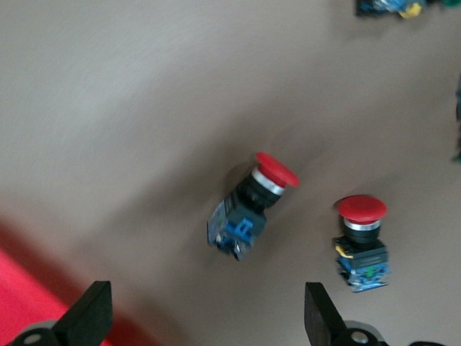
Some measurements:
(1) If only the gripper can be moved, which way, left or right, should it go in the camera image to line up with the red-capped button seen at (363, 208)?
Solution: right
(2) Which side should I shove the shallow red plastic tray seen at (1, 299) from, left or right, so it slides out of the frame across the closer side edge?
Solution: right
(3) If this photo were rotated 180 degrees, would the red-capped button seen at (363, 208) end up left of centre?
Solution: yes
